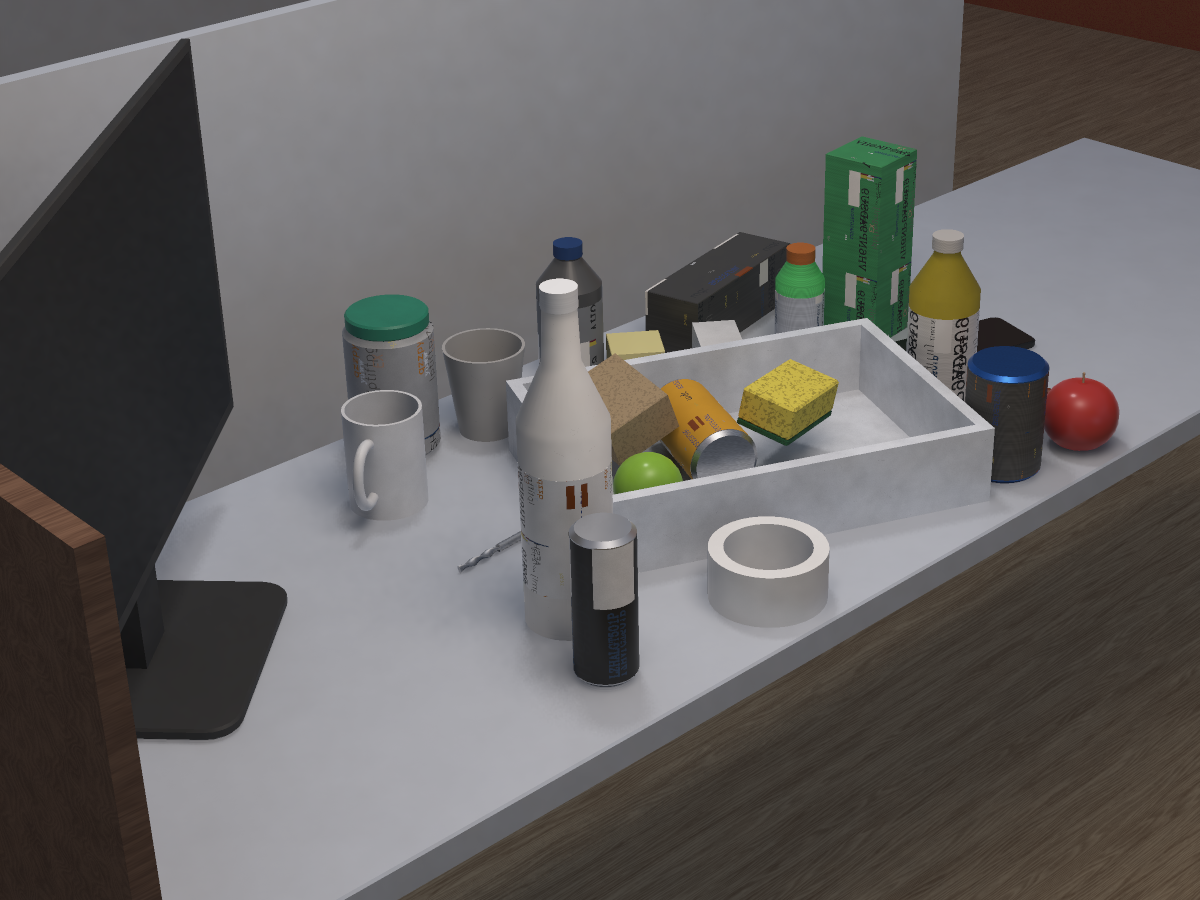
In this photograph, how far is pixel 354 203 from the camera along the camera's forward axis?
222.2cm

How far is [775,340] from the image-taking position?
202.7 cm

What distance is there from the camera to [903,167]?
6.949ft

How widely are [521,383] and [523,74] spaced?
51.9 centimetres

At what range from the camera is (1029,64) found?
5.046 meters

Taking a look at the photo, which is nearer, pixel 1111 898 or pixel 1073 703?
pixel 1111 898

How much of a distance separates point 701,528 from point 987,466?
279 millimetres

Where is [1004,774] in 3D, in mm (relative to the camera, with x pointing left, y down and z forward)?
(-499, 400, 2537)

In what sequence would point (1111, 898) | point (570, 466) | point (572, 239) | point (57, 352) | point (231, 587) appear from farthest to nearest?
1. point (1111, 898)
2. point (572, 239)
3. point (231, 587)
4. point (570, 466)
5. point (57, 352)

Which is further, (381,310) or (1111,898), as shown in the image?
(1111,898)

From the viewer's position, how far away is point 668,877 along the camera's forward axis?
2.380m

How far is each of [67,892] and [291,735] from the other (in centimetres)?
26.7

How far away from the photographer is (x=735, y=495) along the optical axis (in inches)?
70.33

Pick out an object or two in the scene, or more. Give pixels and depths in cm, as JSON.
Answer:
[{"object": "can", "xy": [604, 599], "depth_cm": 159.2}, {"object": "box", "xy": [869, 233], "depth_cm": 212.6}]

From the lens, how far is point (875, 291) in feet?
7.051

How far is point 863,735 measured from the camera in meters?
2.615

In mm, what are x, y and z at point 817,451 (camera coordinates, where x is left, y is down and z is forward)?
(-208, 1, 1971)

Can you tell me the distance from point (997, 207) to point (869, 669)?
0.643 meters
